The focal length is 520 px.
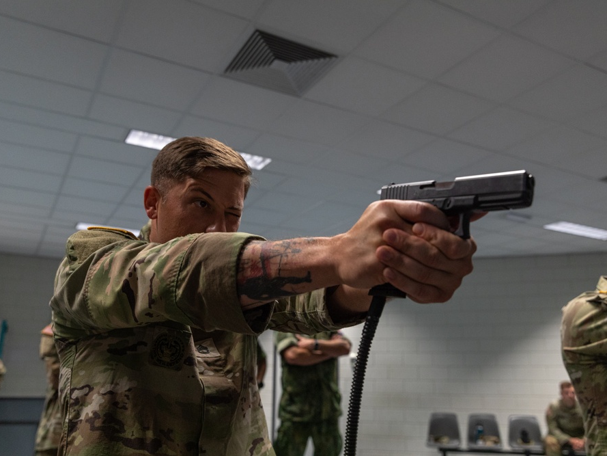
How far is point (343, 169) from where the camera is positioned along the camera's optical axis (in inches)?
200

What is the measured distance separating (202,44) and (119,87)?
2.84 feet

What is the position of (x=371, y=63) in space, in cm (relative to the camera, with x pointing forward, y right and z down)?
(326, 42, -103)

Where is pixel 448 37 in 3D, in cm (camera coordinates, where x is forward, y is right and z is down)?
(299, 83, -109)

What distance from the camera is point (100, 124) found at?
13.8ft

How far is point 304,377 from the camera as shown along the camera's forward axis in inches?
155

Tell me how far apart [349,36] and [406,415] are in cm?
671

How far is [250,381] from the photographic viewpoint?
1142 millimetres

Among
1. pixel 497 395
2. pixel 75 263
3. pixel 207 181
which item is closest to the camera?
pixel 75 263

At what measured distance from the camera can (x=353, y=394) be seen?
767 mm

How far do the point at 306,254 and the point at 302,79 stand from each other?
3.03 metres

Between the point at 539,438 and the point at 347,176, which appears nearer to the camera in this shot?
the point at 347,176

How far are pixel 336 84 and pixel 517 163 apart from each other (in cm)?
223

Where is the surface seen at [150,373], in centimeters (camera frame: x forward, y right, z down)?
(96, -28, 27)

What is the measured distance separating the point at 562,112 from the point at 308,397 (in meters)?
2.84

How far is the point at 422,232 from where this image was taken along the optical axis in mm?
626

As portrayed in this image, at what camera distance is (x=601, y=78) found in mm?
3393

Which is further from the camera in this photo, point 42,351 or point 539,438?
point 539,438

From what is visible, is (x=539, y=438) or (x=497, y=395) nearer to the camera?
(x=539, y=438)

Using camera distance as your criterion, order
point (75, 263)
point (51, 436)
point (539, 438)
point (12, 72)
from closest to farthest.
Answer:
point (75, 263), point (51, 436), point (12, 72), point (539, 438)

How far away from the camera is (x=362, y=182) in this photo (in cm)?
541

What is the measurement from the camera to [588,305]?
180 cm

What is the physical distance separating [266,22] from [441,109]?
62.2 inches
